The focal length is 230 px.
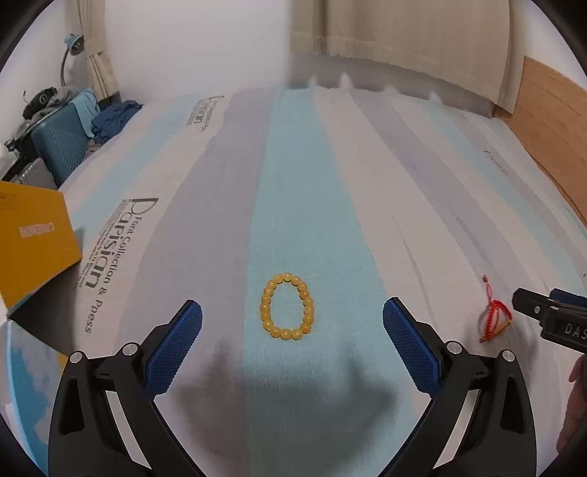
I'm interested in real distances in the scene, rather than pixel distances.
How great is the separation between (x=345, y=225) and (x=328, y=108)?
51.8cm

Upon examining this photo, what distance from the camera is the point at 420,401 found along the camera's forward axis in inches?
5.36

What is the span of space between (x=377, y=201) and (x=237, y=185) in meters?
0.226

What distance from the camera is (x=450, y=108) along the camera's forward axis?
0.757 meters

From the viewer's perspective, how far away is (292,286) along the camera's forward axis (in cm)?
23.0

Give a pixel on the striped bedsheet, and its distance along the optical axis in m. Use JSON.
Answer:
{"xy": [312, 165], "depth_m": 0.402}

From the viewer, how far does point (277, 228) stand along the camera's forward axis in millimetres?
288

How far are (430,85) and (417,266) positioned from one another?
1.076 meters

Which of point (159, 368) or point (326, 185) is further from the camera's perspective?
point (326, 185)

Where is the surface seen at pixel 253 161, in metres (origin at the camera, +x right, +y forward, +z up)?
(-0.074, 0.415, 0.155)

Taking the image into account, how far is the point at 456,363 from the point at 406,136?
0.635 meters

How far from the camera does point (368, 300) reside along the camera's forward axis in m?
0.215

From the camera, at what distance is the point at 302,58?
0.706 metres

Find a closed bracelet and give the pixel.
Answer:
[287, 311]

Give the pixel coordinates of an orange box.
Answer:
[33, 239]

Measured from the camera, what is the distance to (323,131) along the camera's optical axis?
510mm

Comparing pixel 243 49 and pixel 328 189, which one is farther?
pixel 243 49

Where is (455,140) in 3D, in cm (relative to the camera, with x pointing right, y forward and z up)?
(54.7, 54.9, 33.4)

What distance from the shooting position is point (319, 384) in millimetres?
160

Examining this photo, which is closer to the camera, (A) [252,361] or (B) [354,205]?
(A) [252,361]
